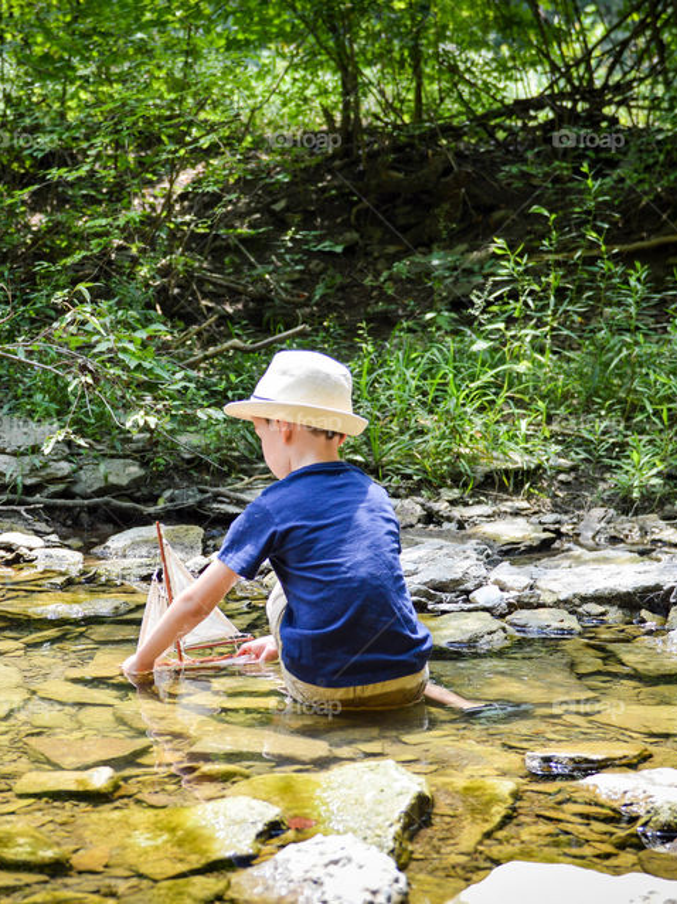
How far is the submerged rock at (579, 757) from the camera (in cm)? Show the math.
Edges: (524, 764), (650, 753)
True size ≈ 32.0 cm
Apparent size = √((650 − 524)² + (764 − 753)²) = 126 px
Focal length ≈ 930 px
Depth = focal length × true size / apparent size = 930 × 32.0 / 126 = 236.2 cm
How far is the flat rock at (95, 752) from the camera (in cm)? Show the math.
Edges: (26, 746), (150, 744)
True size ≈ 33.0 cm
Apparent size = √((150 − 26)² + (746 − 744)²) = 124 px
Depth = focal length × true size / apparent size = 930 × 33.0 / 124 = 247.5 cm
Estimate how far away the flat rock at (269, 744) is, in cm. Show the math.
Edges: (194, 739), (331, 747)
True size ≈ 37.3 cm
Apparent size = √((331 − 194)² + (747 − 739)²) = 137 px
Depth = focal length × true size / apparent size = 930 × 37.3 / 137 = 253.2 cm
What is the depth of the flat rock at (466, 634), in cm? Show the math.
Edges: (430, 631), (512, 632)
True size ≈ 33.0 cm
Apparent size = √((512 − 430)² + (632 − 631)²) = 82 px
Depth = focal length × true size / apparent size = 930 × 33.0 / 82 = 374.3 cm
